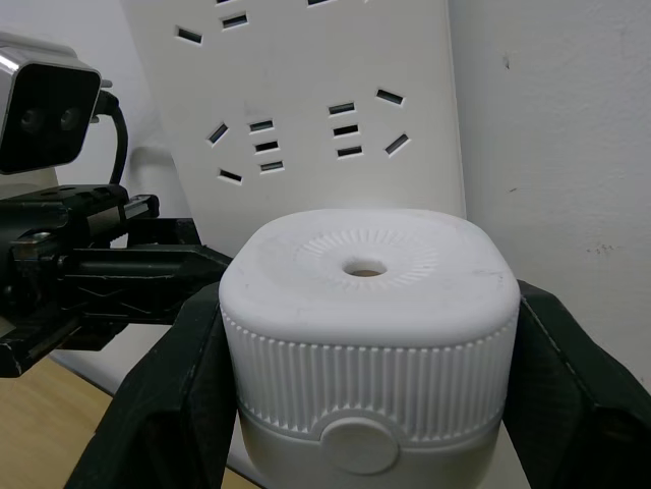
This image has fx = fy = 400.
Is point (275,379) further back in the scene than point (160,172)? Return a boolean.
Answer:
False
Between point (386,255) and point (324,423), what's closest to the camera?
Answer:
point (324,423)
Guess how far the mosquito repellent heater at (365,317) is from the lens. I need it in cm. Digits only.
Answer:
6.3
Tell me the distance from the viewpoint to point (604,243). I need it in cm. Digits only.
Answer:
14.3
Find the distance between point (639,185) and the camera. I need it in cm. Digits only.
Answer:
13.1
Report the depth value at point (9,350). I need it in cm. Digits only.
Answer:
11.3
